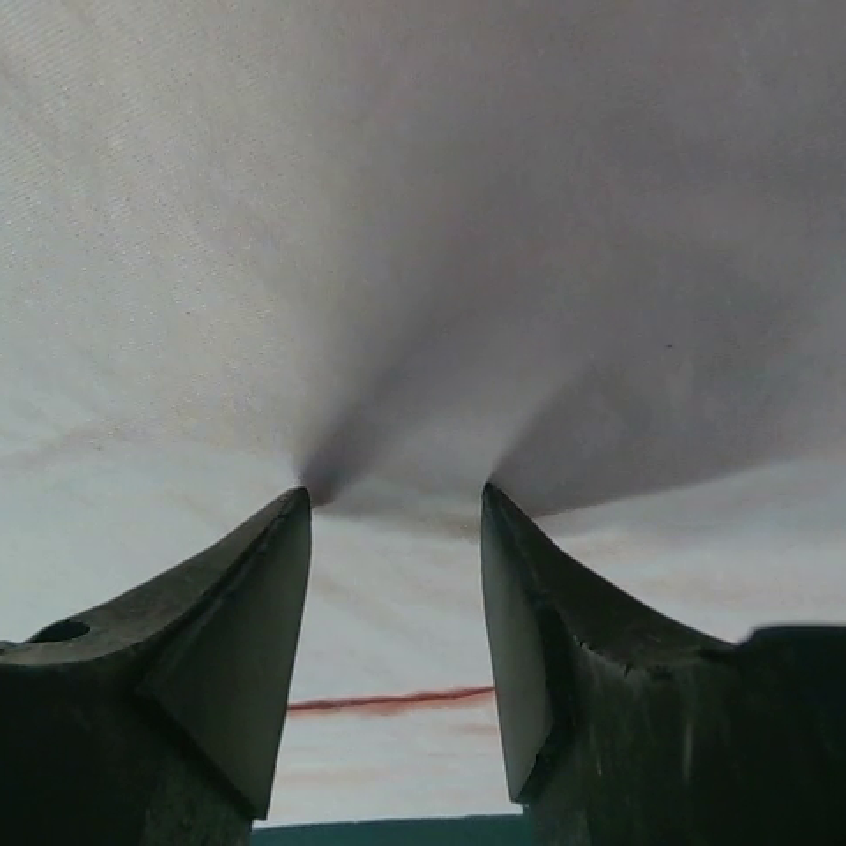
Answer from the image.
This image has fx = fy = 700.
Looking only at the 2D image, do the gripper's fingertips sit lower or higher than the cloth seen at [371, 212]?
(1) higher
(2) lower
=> 2
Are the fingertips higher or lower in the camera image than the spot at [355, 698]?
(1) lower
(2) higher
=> 2
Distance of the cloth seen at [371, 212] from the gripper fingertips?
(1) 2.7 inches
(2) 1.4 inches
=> 1
